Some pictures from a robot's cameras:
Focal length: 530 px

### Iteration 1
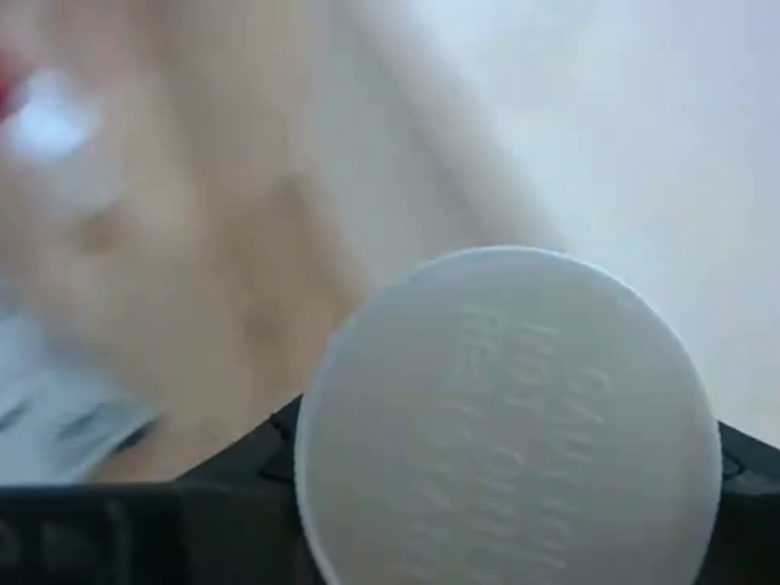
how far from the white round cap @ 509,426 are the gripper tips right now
5.1 cm.

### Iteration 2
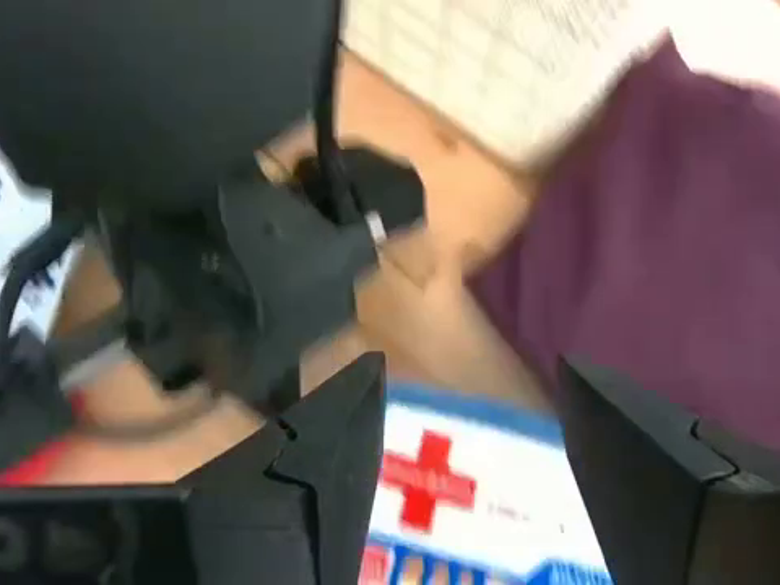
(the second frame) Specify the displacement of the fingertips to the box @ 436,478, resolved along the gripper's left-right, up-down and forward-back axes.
Left 0.9 cm, down 11.3 cm, forward 10.7 cm.

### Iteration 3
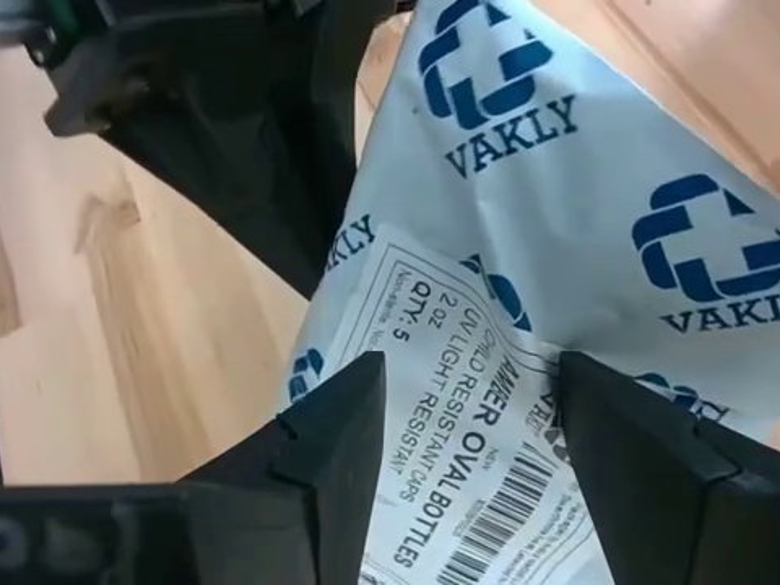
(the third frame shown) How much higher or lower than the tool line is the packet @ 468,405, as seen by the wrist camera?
Down 0.8 cm.
